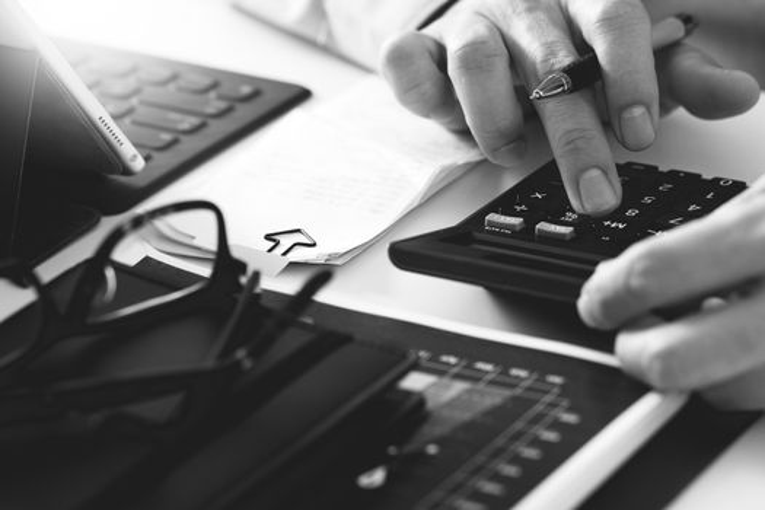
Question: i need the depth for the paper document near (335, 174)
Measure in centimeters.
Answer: Its depth is about 79.4cm.

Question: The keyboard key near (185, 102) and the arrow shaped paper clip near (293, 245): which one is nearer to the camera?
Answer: Closer: the arrow shaped paper clip

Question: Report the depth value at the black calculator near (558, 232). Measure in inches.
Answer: The camera is 26.5in from the black calculator near (558, 232).

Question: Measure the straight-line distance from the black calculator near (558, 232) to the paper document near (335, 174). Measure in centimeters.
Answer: They're about 15.2cm apart.

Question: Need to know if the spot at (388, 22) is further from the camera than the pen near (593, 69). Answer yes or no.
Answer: Yes.

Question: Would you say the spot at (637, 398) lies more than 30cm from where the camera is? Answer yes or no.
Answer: Yes.

